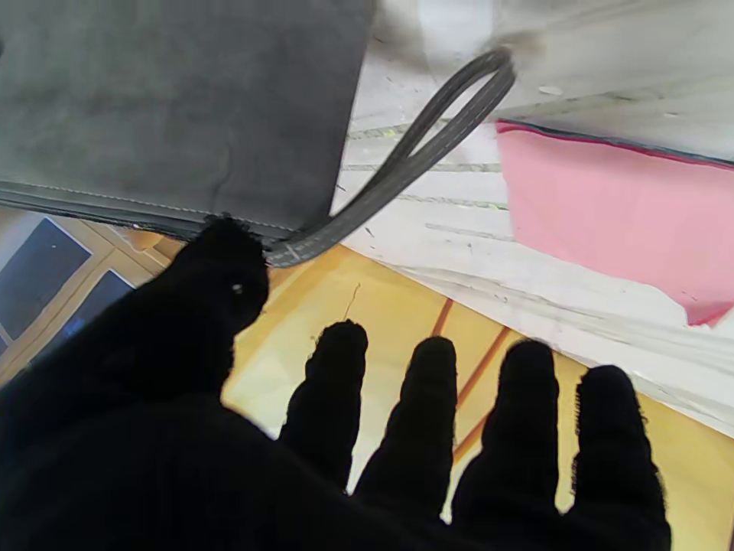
**Estimate the camera's range to the spot at (280, 276). No need to be exact.**
~70 centimetres.

**Estimate how far from the lens the spot at (573, 159) is. No need to be exact.**
~25 centimetres.

**Would you say the spot at (467, 268) or the spot at (115, 235) is farther from the camera?**
The spot at (115, 235).

**Of the two, the spot at (569, 177) and the spot at (479, 284), which is closest to the camera?**
The spot at (569, 177).

**How far would I have to move to get from the spot at (479, 284) to the spot at (693, 231) in a straight line? No need to be exact.**
~26 centimetres.

**Compute the depth of the spot at (693, 231) in camera coordinates. No need to be exact.**
~24 centimetres.

**how far away is the spot at (467, 268) from the spot at (280, 276)
No need to be exact.**
~35 centimetres.

